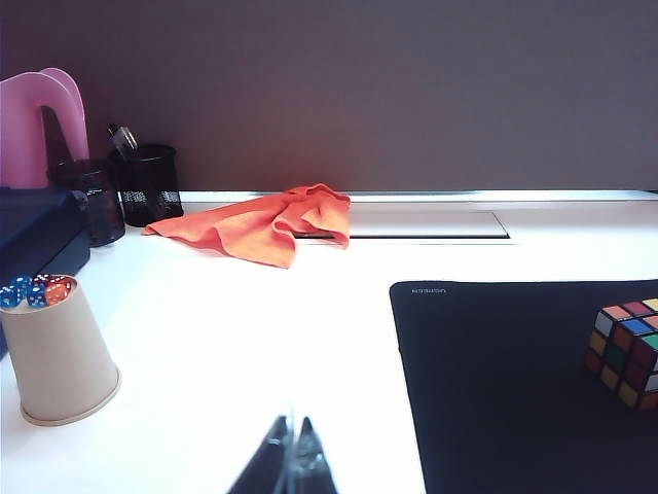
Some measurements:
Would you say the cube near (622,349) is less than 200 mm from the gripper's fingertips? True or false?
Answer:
False
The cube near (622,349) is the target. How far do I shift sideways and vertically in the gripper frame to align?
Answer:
223 mm right, 160 mm down
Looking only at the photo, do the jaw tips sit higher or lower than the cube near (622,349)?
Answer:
Lower
